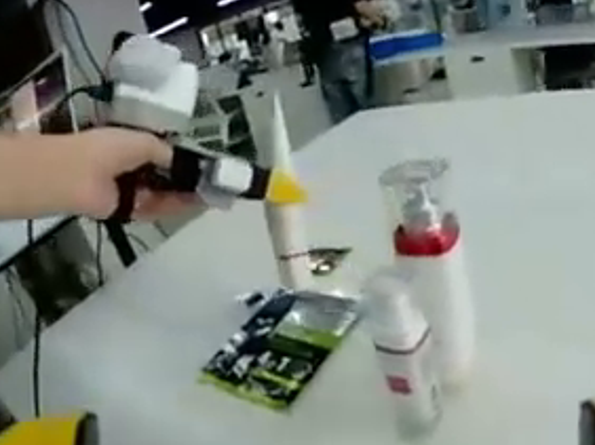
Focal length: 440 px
Do you know how wide the small bottle located at (x=399, y=334) is? (Unit: centimeters) Digits only.
3.2
How far is the small bottle located at (x=399, y=334) from where the picture was taken? (Unit: centimeters) Digits only.
24.0
